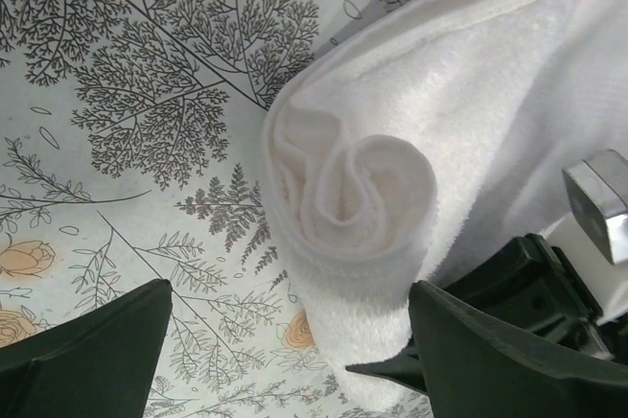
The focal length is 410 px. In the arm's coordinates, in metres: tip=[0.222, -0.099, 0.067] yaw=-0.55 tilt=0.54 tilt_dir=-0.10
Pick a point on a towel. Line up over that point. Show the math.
Towel: pixel (428, 127)
Going straight down, the gripper lands at: (226, 203)
Gap right in the picture ≈ 0.086 m
Gap up in the picture ≈ 0.033 m
Picture right, in the arm's axes = (cos(yaw), sin(yaw)) = (cos(-0.55), sin(-0.55)) = (0.853, -0.523)
Picture up, in the arm's axes = (-sin(yaw), cos(yaw)) = (0.523, 0.853)
Move = gap right × picture right + gap up × picture up = 0.086 × (0.853, -0.523) + 0.033 × (0.523, 0.853) = (0.091, -0.017) m
Goal = tip + move = (0.222, -0.099) + (0.091, -0.017) = (0.313, -0.116) m
Length of the move = √(0.091² + (-0.017)²) = 0.093 m
Lined up to begin with (within 0.02 m)? 0.093 ≥ 0.02, so no
